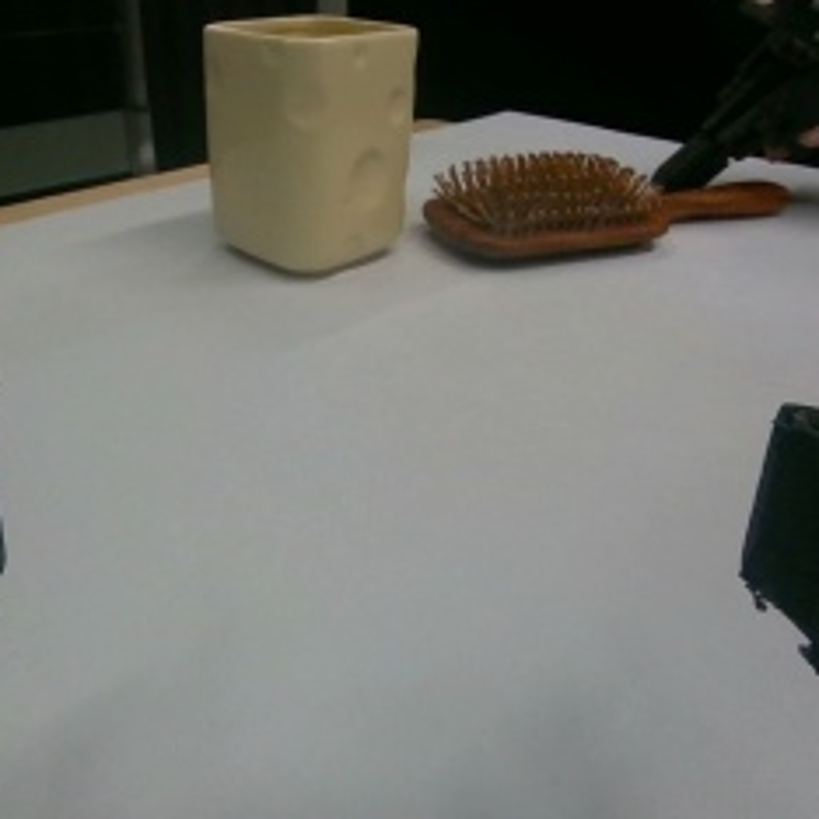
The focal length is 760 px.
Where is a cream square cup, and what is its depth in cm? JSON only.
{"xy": [309, 75], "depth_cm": 32.7}
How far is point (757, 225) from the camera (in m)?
0.455
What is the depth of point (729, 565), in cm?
21.2
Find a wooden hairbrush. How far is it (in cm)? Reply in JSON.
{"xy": [519, 208], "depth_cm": 39.5}
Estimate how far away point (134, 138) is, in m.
1.836
